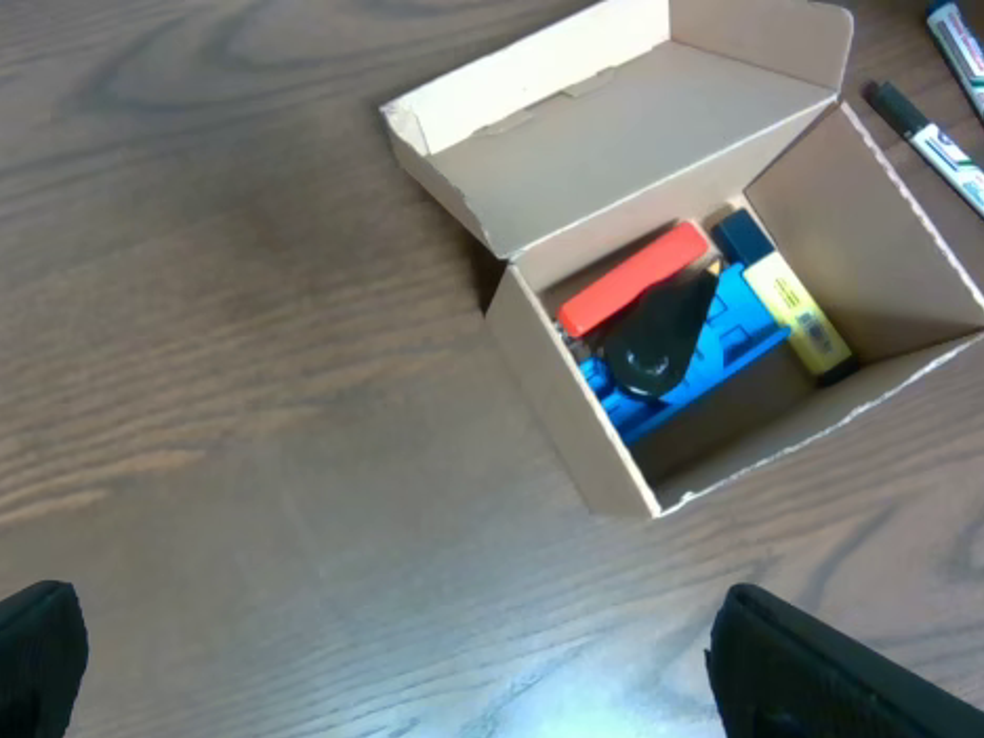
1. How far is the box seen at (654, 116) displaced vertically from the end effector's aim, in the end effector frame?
Move 0.037m up.
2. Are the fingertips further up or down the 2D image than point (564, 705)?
The fingertips are further up in the 2D image.
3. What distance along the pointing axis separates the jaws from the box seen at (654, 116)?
It's 0.327m.
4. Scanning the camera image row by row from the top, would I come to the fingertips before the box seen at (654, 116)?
No.
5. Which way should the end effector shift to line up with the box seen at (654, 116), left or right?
I'm going with right.
